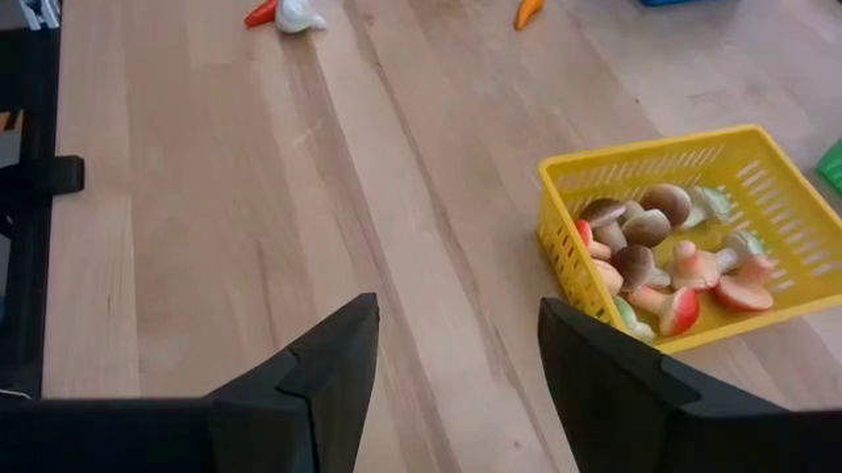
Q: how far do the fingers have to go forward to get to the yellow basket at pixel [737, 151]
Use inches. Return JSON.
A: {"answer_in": 6.8}
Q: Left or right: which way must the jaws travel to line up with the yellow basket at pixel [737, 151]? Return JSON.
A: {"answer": "right"}
